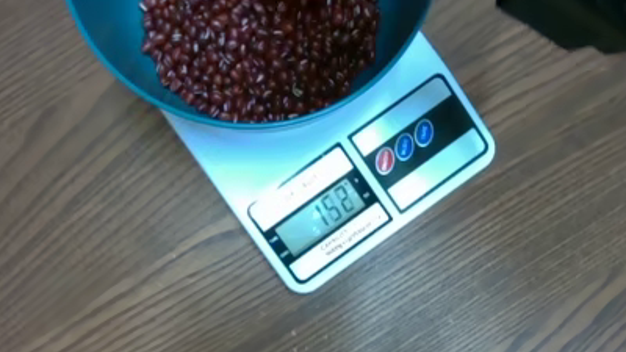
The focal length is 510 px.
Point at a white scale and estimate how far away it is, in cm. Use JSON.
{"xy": [327, 182], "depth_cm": 30.0}
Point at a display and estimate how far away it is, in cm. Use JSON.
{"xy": [320, 218], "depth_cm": 30.2}
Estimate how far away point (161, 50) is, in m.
0.267
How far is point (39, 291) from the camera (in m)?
0.314
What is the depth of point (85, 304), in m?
0.314
